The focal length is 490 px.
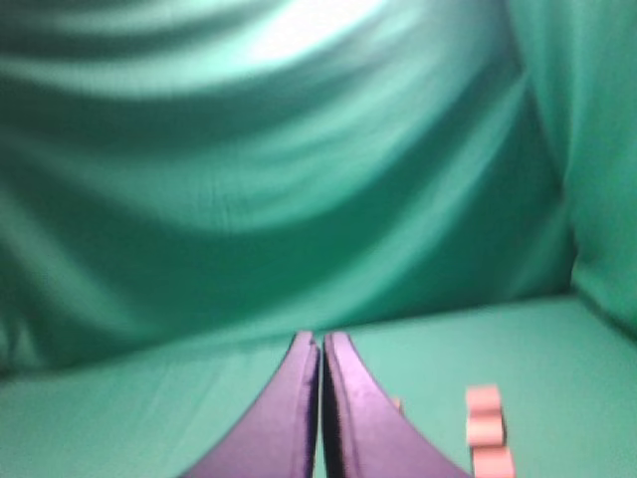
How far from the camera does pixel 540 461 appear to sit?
1.344ft

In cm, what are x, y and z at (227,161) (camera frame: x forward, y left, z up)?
(75.8, 14.5, 9.2)

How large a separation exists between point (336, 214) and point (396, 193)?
97mm

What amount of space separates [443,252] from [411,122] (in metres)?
0.20

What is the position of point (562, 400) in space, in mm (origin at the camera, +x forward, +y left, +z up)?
(481, -236, -175)

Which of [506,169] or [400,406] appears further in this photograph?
[506,169]

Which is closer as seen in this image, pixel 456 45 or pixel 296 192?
pixel 456 45

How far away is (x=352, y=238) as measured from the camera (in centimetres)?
76.0

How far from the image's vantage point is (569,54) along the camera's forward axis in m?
0.56

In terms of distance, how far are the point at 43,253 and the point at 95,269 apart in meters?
0.10

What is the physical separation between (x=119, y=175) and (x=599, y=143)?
0.69 metres

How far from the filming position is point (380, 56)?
2.242ft

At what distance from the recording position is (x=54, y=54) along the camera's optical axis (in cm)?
75.7

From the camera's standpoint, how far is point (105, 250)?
2.761 feet

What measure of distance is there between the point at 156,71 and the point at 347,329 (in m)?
0.49

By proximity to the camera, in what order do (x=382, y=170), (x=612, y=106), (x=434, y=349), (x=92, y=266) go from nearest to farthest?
(x=612, y=106) < (x=434, y=349) < (x=382, y=170) < (x=92, y=266)

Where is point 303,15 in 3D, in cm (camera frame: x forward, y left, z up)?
(68.4, 2.5, 28.6)

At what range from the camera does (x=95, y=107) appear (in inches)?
30.27

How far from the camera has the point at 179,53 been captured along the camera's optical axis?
2.374ft

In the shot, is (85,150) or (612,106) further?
(85,150)

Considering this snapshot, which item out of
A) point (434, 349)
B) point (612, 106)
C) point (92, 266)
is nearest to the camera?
point (612, 106)

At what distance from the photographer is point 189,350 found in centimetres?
84.4

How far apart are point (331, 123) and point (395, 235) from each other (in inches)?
7.66
